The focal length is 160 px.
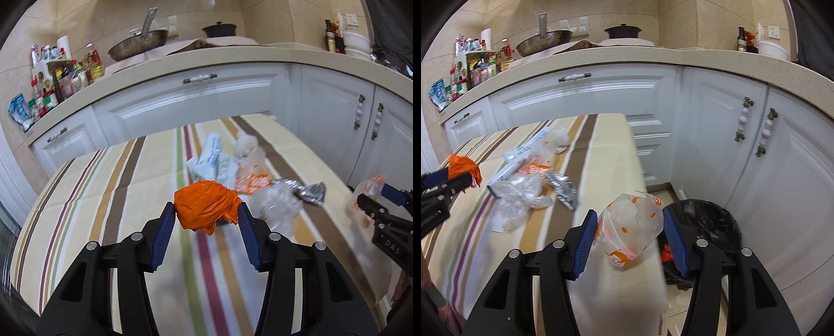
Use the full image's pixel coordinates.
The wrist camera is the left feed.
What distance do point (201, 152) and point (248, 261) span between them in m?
0.229

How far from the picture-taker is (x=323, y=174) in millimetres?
212

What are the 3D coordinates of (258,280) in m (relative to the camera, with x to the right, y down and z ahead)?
(0.051, 0.113, 0.122)

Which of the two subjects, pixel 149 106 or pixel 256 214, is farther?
pixel 149 106

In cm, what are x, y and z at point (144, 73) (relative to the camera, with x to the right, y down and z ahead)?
(-19.6, -29.5, 41.2)

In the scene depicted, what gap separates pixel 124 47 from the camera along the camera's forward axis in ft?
1.557

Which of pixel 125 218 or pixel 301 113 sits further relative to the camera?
pixel 301 113

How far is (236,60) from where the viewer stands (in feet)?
1.511

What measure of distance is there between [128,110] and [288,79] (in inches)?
26.47

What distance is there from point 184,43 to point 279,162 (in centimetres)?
52.9

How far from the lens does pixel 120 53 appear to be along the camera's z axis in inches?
19.71

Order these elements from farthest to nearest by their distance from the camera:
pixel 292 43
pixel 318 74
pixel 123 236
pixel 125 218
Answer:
1. pixel 292 43
2. pixel 318 74
3. pixel 125 218
4. pixel 123 236

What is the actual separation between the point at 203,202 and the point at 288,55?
696mm

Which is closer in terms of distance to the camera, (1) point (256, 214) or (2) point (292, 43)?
(1) point (256, 214)

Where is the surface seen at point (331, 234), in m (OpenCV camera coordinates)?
(0.150, 0.081, 0.135)

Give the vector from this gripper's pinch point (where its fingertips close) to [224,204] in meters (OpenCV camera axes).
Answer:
(0.012, -0.008, -0.021)

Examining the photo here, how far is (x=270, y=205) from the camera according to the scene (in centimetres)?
15.5

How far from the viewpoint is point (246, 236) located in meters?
0.091

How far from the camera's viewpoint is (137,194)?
25.1 centimetres

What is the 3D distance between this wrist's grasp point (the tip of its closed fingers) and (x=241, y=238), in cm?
7.0

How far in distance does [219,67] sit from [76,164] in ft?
1.933

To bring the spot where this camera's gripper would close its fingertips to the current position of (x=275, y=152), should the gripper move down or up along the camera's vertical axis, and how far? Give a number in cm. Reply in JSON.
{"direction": "up", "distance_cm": 6.2}

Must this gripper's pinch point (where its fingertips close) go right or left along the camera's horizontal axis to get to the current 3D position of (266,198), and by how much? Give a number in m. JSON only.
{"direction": "right", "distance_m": 0.065}

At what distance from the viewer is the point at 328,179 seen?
0.662ft

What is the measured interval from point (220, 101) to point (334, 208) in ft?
1.677

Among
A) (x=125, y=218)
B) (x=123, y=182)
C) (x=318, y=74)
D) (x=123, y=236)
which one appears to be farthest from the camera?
(x=318, y=74)

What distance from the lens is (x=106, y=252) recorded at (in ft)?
0.203
